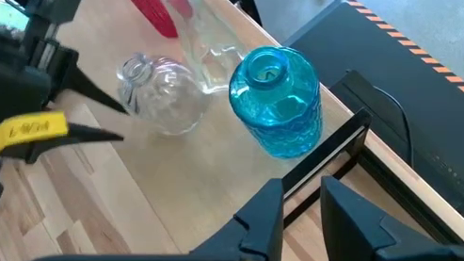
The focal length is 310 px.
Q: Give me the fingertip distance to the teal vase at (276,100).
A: 9.6 centimeters
